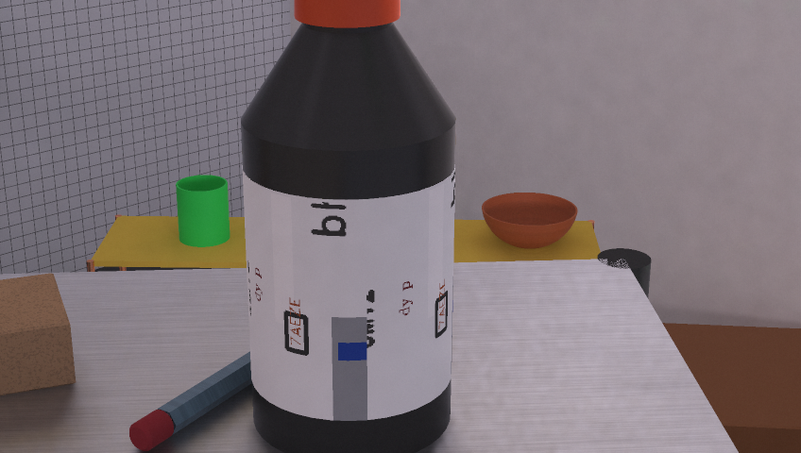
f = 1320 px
Report the depth value at the surface at 505,258. Reply in plain English. -> In camera coordinates, the surface at 505,258 has a depth of 7 feet.
Which is at a greater distance from the camera, the surface at 550,92 or the bottle seen at 349,238? Reply in plain English. -> In this photo, of the surface at 550,92 and the bottle seen at 349,238, the more distant one is the surface at 550,92.
From the camera, how far is the surface at 741,152? Reply in plain English. -> In this image, the depth of the surface at 741,152 is roughly 11 feet.
Tell which is farther away: the surface at 203,69 or the surface at 451,451. Reply in plain English. -> Of the surface at 203,69 and the surface at 451,451, the one sitting further away is the surface at 203,69.
Compare the depth of the surface at 422,231 and the surface at 695,365; which is closer to the camera? Reply in plain English. -> The nearer to the camera, of the surface at 422,231 and the surface at 695,365, is the surface at 422,231.
Work out how far the surface at 422,231 is from the surface at 550,92. Reply in plain English. -> The 3D distance between the surface at 422,231 and the surface at 550,92 comes to 11 feet.
For the log: distance between the surface at 505,258 and the bottle seen at 349,238? Reply in plain English. -> distance from the surface at 505,258 to the bottle seen at 349,238 is roughly 6 feet
